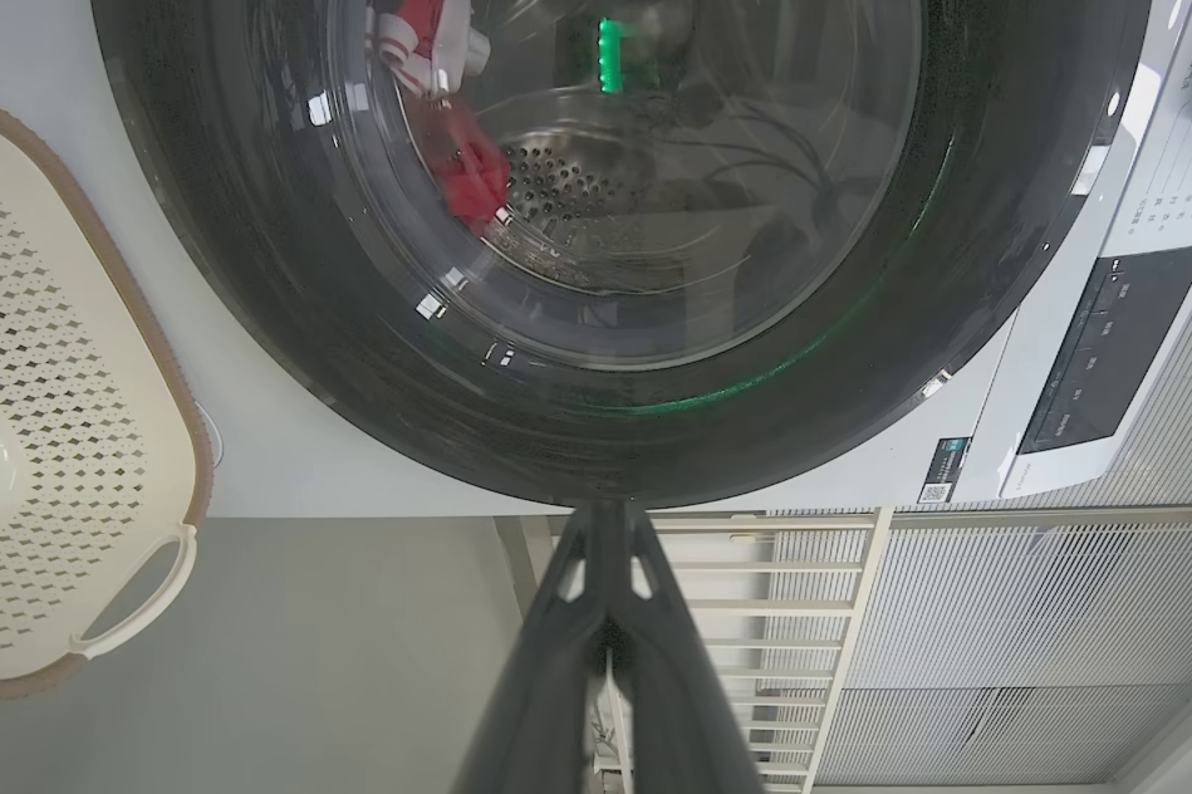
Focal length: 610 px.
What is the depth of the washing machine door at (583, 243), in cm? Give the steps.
Actual span ~ 45.0 cm
Edge pixels: (187, 243), (1056, 243)
Apparent span = 1056 - 187 = 869 px
Distance = focal length * actual span / apparent span = 610 * 45.0 / 869 = 31.6 cm
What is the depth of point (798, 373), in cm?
36.9
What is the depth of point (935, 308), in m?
0.328
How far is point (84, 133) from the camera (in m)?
0.338
